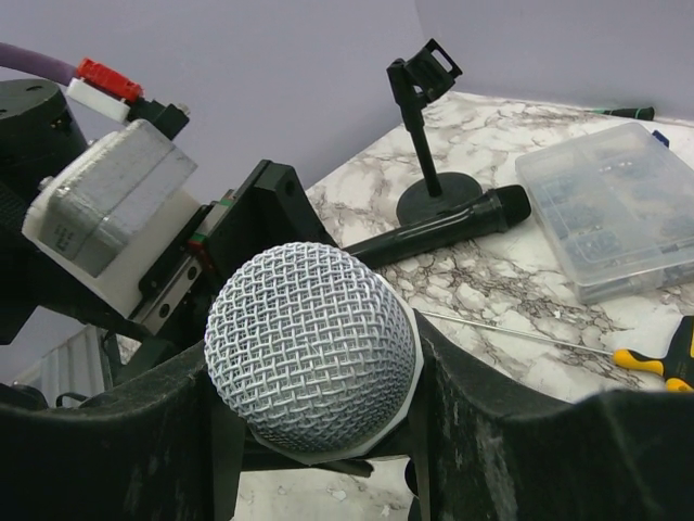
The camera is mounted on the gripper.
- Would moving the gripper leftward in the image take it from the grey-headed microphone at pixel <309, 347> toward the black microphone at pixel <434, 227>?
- no
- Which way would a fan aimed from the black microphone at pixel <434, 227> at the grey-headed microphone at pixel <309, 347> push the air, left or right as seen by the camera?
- left
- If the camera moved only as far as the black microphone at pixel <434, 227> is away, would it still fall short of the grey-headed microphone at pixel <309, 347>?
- no
